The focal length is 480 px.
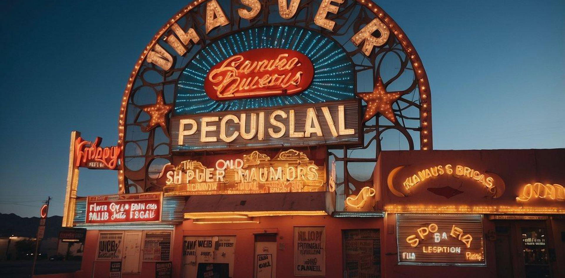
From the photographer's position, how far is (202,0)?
933 inches

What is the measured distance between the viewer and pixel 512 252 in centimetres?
1512

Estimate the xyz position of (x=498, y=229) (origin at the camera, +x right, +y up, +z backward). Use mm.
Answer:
(6935, -2895, -15312)

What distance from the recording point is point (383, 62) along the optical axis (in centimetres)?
2028

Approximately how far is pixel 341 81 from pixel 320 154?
10.9 ft

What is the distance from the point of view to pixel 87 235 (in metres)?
22.2

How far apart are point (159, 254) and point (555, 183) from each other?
15479 mm

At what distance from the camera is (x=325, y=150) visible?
19.7m

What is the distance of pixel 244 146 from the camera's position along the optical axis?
20.6 metres

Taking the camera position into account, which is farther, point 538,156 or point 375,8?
point 375,8

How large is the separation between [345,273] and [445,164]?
568 centimetres

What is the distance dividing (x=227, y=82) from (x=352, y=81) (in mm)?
5710

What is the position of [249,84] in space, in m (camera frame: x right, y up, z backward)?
(-1.48, 2.45, -21.55)

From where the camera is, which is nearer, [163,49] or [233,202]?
[233,202]

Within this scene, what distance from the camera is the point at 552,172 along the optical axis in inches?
583

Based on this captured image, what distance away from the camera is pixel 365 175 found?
19203mm

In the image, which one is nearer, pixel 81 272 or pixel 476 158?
pixel 476 158

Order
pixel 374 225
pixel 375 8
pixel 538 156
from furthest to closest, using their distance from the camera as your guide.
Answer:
pixel 375 8 > pixel 374 225 > pixel 538 156

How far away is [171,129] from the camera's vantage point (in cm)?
2189

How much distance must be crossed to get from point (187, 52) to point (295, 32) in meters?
5.49

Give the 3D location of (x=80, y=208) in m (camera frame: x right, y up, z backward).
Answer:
(-8.90, -3.07, -21.02)

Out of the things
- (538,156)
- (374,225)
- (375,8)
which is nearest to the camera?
(538,156)

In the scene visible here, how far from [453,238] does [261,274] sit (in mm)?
7531
